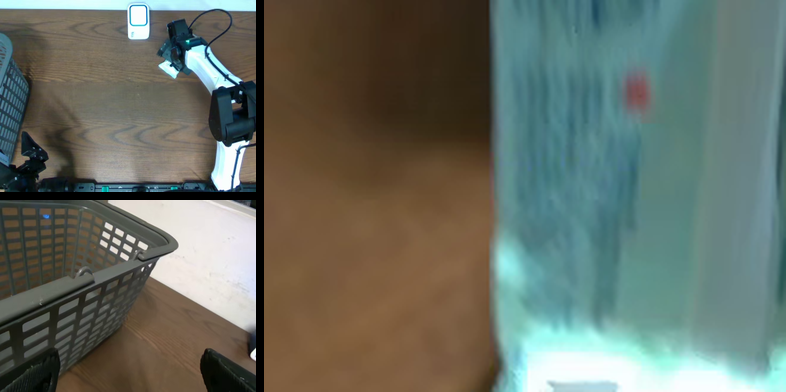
measured depth of the point at [289, 264] = 16.8 centimetres
sensor-to-point at [369, 340] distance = 16.5 centimetres
lens-to-point at [303, 167] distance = 16.4 centimetres
the point at [279, 224] range from camera = 16.8 centimetres
camera range to the point at [359, 84] = 15.8 centimetres
distance from the point at [429, 362] to the point at [340, 179] = 4.1 centimetres
camera-to-point at [340, 179] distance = 16.2 centimetres
